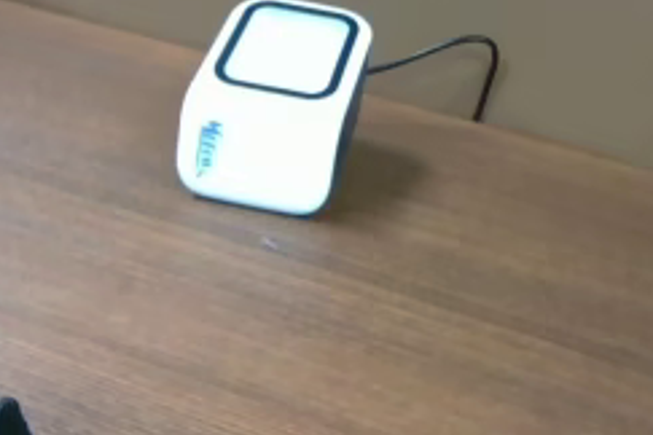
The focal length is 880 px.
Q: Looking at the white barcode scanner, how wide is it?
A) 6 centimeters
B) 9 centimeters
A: B) 9 centimeters
